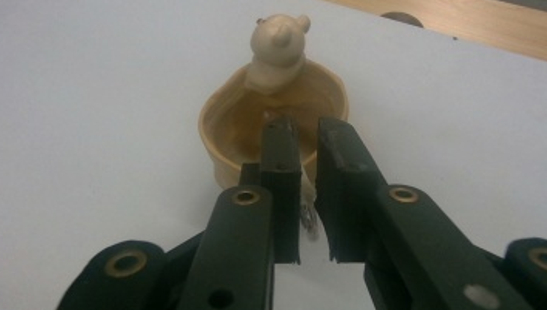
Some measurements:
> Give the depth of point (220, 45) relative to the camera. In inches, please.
11.7 in
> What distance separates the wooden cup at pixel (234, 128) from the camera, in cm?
19.5 cm
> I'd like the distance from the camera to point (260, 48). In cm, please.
16.6 cm
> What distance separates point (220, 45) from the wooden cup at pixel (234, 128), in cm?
13.4 cm
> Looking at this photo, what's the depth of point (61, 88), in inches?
10.9 in
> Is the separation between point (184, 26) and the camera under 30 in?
yes
